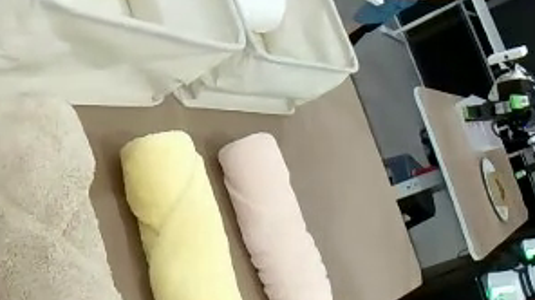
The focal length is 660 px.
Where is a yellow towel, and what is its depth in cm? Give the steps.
Position in the image: (165, 179)
Edge pixels: (149, 259), (227, 238)
Size in pixels = √((227 - 149)² + (259 - 238)²) = 81 px
True size ≈ 7.5 cm
Depth = focal length × true size / size in pixels = 660 × 7.5 / 81 = 61.1 cm
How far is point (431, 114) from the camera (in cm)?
211.4
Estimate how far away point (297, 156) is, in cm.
94.4
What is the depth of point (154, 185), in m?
0.585
